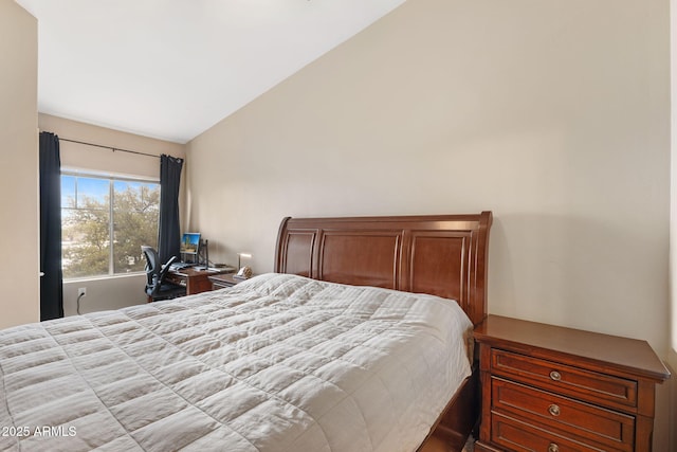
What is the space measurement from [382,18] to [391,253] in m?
2.02

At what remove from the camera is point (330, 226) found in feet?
9.02

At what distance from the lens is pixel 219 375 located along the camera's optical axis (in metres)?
1.10

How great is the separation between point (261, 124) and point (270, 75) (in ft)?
1.87

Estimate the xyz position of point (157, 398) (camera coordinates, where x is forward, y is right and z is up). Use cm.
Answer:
(95, -57, -54)

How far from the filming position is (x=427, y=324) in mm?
1614

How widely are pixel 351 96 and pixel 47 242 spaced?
12.2 ft

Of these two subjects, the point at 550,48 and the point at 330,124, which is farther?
the point at 330,124

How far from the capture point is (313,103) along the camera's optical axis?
3047 millimetres

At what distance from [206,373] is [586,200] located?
214 centimetres

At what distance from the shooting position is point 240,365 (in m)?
1.17

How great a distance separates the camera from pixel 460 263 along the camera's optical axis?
6.61 feet

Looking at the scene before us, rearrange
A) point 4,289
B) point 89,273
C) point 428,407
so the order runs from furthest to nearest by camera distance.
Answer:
1. point 89,273
2. point 4,289
3. point 428,407

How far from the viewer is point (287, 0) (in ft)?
7.53

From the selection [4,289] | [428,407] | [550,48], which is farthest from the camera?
[4,289]

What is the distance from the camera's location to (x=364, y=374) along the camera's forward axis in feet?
3.67

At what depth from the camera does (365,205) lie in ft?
8.80

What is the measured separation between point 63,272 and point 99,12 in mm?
3076

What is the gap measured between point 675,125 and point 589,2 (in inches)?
34.3

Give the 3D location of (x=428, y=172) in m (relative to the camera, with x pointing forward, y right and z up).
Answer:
(2.32, 0.70, 0.42)

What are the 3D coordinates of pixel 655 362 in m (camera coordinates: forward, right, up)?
(1.30, 1.37, -0.59)

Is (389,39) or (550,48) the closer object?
(550,48)

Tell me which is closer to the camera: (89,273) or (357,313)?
(357,313)
